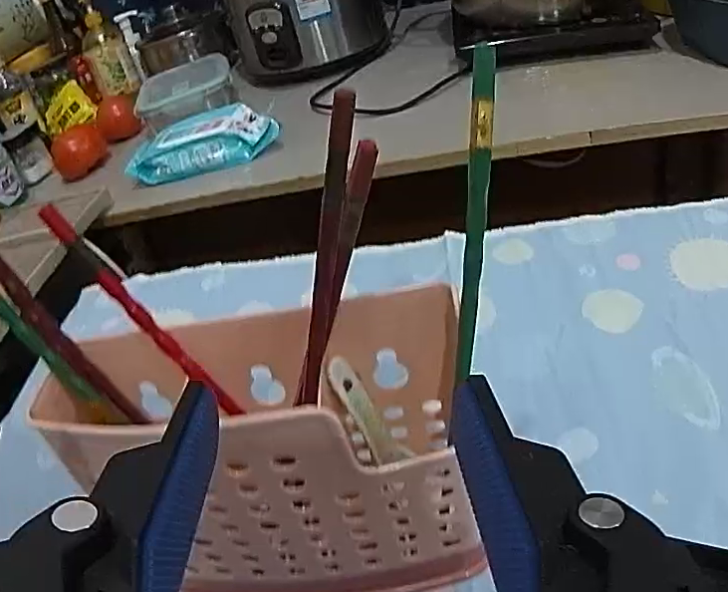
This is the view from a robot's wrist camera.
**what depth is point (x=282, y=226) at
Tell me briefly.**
81.0 cm, roughly.

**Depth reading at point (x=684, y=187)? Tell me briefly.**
Depth: 73.2 cm.

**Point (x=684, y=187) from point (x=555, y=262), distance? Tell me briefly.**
39.4 cm

